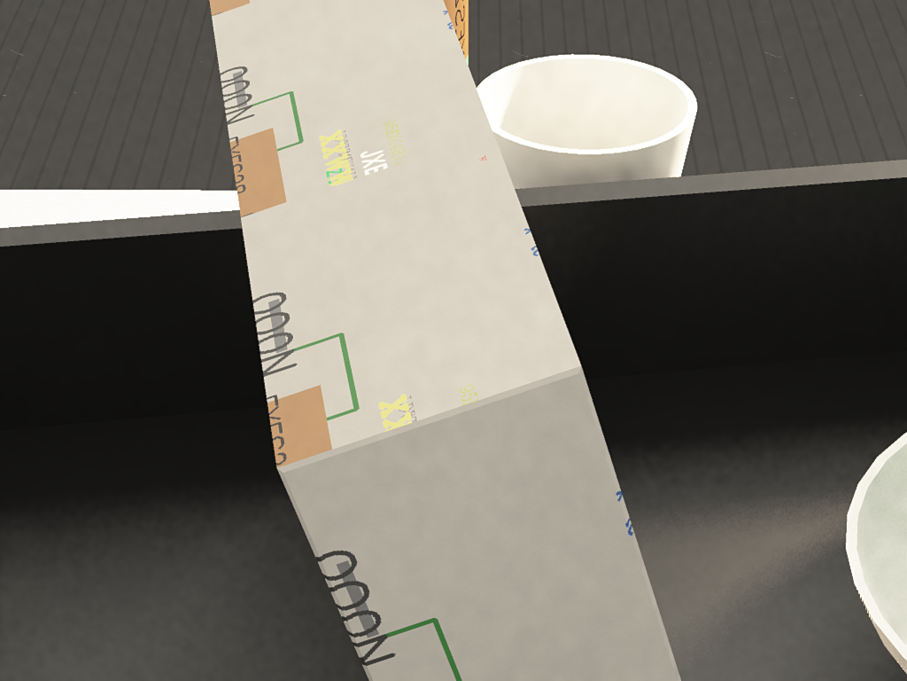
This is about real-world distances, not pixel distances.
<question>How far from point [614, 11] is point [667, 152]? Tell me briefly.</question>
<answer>Close to 2.345 m.</answer>
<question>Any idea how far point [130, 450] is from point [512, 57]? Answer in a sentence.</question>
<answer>My estimate is 2.258 m.</answer>
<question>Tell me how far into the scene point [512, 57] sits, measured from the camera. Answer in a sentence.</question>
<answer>That's 2.925 m.</answer>
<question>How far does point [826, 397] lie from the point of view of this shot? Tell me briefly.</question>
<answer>Depth: 0.743 m.</answer>
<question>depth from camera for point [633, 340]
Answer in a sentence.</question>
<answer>It's about 0.747 m away.</answer>
